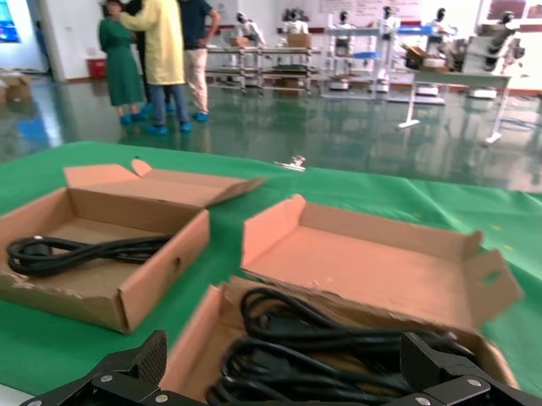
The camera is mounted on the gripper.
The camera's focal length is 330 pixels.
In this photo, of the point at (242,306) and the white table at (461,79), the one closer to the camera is the point at (242,306).
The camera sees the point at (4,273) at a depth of 32.4 cm.
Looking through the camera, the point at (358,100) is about 459.0 cm away.
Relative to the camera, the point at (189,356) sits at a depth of 27.1 cm.
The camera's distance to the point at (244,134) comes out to 330.7 cm.
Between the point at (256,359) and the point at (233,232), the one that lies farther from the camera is the point at (233,232).
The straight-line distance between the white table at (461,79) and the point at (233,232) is 296.9 cm.
